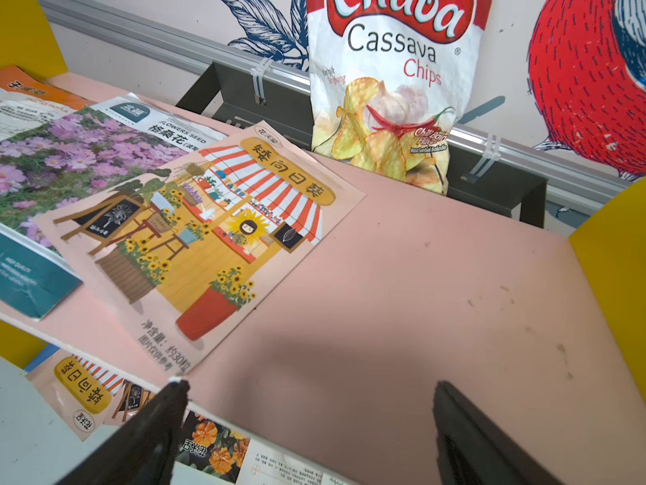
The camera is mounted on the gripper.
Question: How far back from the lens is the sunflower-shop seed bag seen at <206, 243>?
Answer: ~15.4 cm

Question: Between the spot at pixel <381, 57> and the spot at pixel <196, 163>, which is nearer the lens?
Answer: The spot at pixel <196, 163>

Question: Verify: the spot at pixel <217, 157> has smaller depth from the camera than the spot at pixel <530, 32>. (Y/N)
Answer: Y

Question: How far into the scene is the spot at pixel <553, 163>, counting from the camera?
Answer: ~30.1 cm

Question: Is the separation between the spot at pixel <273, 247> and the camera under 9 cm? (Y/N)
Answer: N

